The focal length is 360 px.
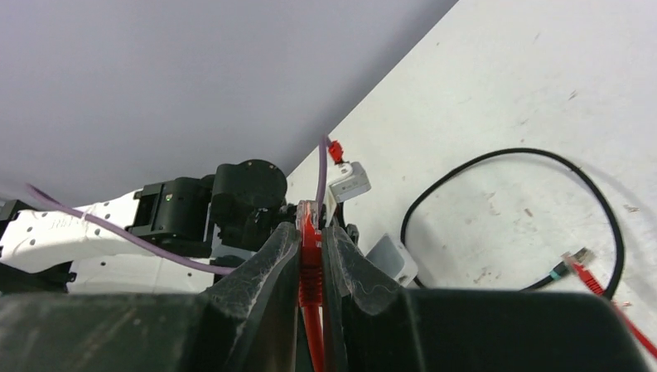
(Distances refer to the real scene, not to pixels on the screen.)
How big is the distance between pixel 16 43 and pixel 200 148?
1.086 feet

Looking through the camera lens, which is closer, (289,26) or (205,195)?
(205,195)

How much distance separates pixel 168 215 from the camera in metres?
0.363

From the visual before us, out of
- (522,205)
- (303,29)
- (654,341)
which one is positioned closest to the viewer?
(654,341)

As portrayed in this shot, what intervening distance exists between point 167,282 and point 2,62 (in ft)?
1.420

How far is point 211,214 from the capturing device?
0.354 metres

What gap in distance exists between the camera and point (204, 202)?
0.391 meters

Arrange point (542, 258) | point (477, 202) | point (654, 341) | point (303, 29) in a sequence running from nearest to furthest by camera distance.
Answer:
1. point (654, 341)
2. point (542, 258)
3. point (477, 202)
4. point (303, 29)

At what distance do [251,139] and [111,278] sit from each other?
37.9cm

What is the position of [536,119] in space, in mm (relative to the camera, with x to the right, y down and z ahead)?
(264, -84, 462)

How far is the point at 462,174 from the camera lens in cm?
50.7

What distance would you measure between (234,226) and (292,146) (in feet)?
1.463

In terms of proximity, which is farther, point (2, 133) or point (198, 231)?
point (2, 133)

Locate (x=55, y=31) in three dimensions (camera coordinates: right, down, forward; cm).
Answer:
(-42.1, -23.8, 53.5)

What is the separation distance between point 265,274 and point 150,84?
64.9cm

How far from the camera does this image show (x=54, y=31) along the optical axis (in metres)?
0.534

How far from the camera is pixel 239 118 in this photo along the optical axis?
719 millimetres

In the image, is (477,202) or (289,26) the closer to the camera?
(477,202)

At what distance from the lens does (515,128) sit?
1.569 feet

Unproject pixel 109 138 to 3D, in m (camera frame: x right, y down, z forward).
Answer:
(-0.419, -0.090, 0.672)

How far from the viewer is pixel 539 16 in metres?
0.516

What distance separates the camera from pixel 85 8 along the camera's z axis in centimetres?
52.6

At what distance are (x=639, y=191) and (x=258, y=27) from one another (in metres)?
0.572
